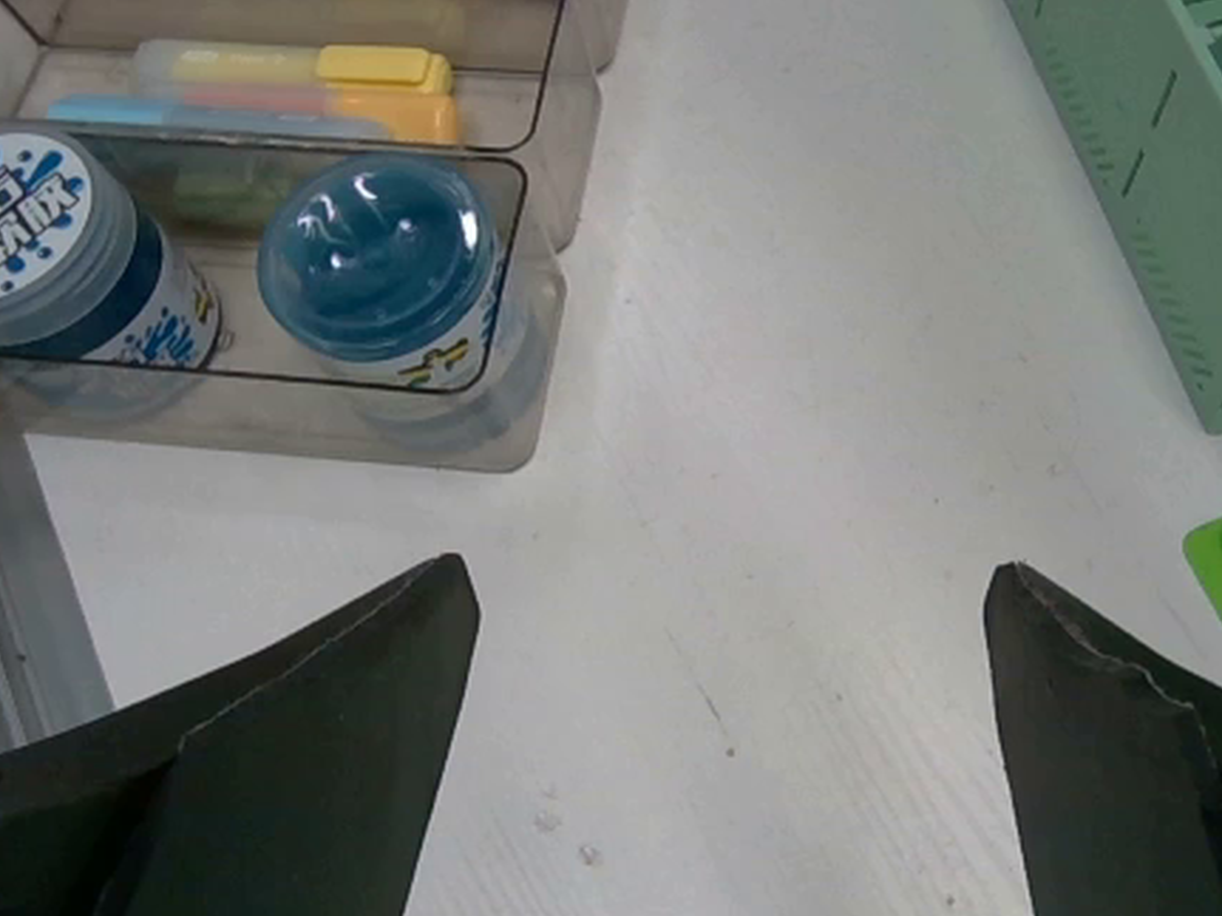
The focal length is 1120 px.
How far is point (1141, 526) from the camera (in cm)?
34.0
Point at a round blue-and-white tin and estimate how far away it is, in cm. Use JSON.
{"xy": [15, 239], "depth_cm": 30.8}
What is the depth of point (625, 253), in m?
0.383
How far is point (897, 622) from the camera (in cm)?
33.1
